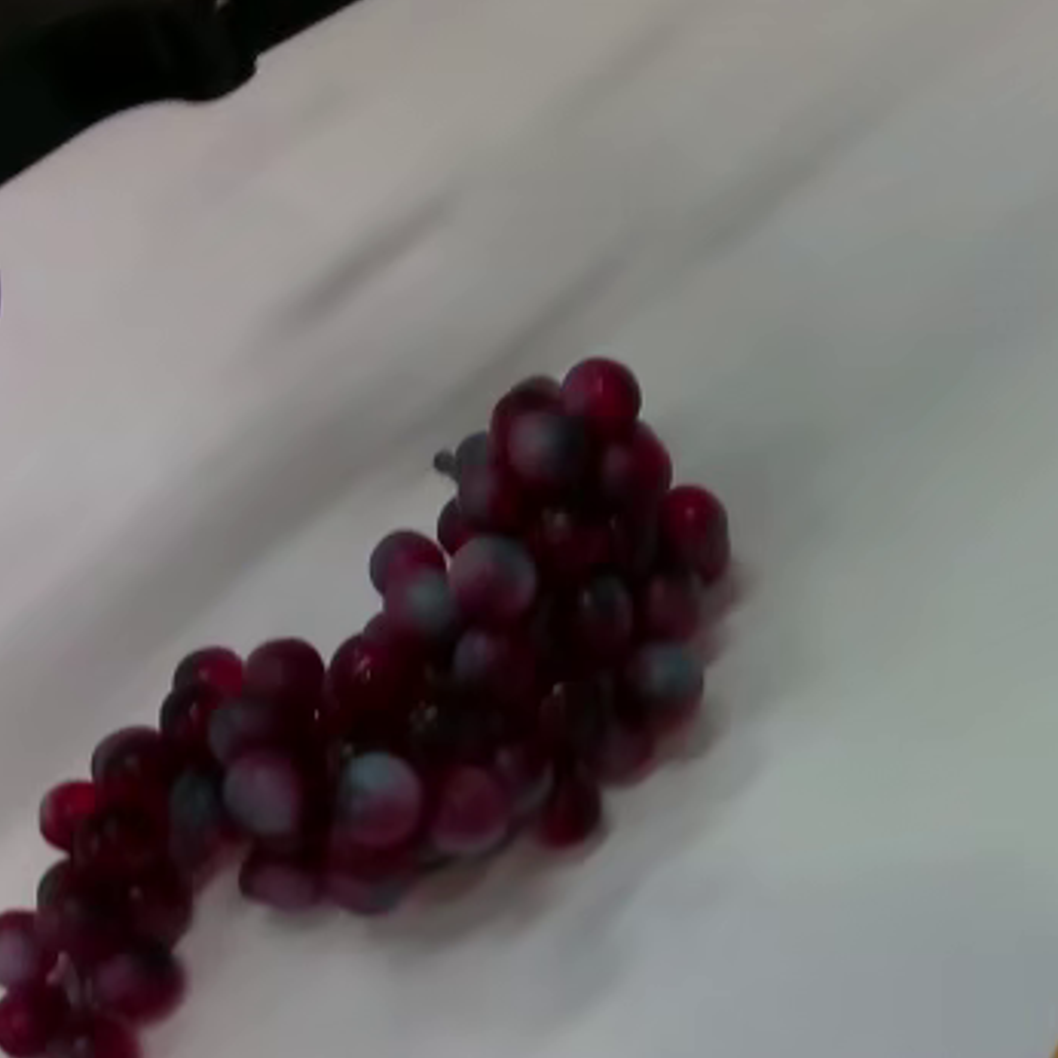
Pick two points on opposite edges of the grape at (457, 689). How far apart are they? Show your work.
Real size ≈ 20.9 cm
Edges: (10, 1056), (701, 490)
Size in pixels = sqrt((701 - 10)^2 + (1056 - 490)^2) = 893 px
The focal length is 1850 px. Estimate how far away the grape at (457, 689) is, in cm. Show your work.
Depth = focal length * real size / size in pixels = 1850 * 20.9 / 893 = 43.3 cm
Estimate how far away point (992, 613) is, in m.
0.447
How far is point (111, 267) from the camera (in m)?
0.643
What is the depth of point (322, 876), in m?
0.427
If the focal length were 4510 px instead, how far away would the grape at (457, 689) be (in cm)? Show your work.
Depth = focal length * real size / size in pixels = 4510 * 20.9 / 893 = 105.6 cm
